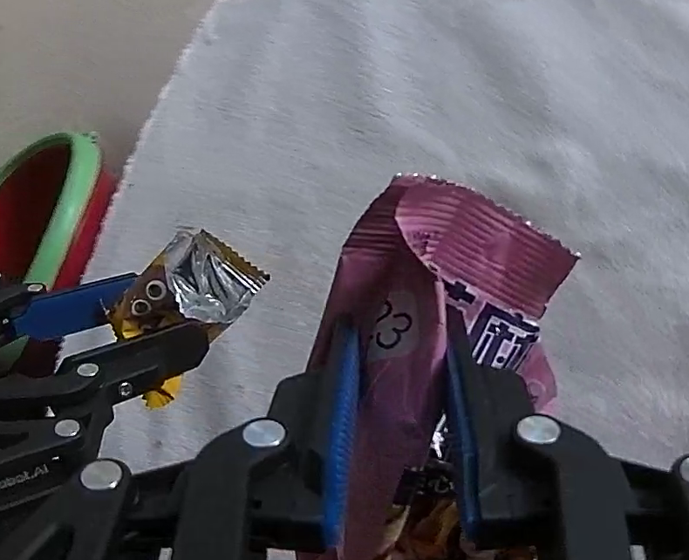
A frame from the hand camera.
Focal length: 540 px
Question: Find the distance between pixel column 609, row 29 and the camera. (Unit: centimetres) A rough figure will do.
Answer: ~29 cm

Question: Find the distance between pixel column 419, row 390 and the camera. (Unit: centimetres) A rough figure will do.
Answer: ~10 cm

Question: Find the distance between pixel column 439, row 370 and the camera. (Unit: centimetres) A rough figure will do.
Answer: ~10 cm

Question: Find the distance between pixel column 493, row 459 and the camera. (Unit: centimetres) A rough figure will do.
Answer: ~8 cm

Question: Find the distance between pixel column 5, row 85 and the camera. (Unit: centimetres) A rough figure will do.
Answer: ~48 cm

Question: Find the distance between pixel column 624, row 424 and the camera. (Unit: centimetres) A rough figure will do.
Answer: ~21 cm

